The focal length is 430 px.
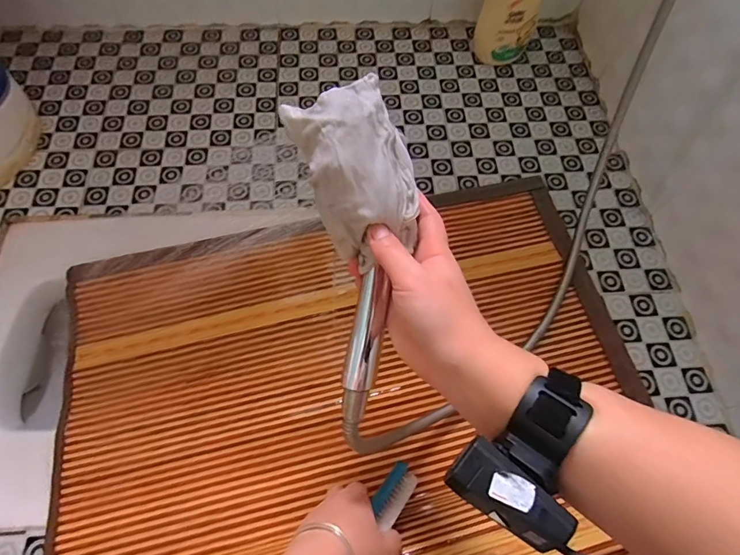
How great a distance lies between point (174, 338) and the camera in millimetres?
595

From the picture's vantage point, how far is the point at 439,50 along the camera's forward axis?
85.8 cm

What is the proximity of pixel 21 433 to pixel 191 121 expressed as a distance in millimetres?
529

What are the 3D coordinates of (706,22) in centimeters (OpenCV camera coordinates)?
(45.0, -34.0, 57.8)

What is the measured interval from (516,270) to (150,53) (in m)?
0.774

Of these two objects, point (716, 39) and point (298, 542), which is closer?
point (298, 542)

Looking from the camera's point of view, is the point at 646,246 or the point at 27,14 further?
the point at 27,14

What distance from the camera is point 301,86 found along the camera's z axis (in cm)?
80.1

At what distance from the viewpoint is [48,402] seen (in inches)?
25.81

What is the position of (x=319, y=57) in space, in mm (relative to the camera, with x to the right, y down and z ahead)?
(-97, -424, 834)

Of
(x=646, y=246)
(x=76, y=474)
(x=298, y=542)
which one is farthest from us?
(x=646, y=246)

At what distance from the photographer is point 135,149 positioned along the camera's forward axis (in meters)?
0.728

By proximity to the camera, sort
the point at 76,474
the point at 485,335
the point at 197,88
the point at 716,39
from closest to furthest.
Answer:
the point at 485,335, the point at 76,474, the point at 716,39, the point at 197,88

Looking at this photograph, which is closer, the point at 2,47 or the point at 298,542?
the point at 298,542

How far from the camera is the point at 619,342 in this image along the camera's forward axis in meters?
0.604

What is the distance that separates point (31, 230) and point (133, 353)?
0.263 meters

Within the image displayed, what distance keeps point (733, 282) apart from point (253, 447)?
2.122ft

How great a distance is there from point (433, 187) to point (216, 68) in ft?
1.545

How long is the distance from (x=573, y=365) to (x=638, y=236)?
0.258 m

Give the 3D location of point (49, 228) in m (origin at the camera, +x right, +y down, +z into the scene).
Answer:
(-0.483, -0.073, 0.654)

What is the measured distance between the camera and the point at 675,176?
2.091 ft

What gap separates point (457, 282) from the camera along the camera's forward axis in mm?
296

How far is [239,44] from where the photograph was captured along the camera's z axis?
83.7 centimetres
